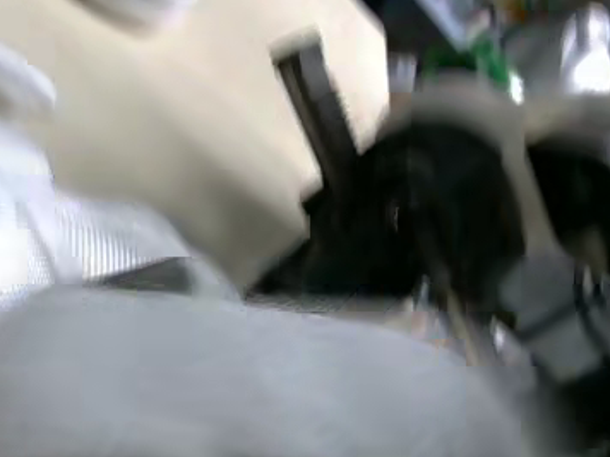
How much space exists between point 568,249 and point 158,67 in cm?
20.6

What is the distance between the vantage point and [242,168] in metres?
0.30

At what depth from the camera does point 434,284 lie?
0.18 meters

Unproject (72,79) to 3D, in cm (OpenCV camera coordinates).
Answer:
(-8.3, -5.4, 25.0)

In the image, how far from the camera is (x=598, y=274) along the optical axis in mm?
146

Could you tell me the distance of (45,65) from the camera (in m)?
0.24

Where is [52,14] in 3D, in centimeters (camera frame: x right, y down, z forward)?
(-9.5, -8.1, 26.1)

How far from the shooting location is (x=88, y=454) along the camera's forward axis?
72 millimetres

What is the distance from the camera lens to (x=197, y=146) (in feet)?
0.94

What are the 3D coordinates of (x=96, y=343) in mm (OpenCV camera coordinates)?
(-25, 14, 82)

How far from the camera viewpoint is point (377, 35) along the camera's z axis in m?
0.66

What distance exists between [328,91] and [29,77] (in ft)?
0.32

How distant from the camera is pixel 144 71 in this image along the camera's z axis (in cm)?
28.9

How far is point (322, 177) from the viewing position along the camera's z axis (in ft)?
0.70
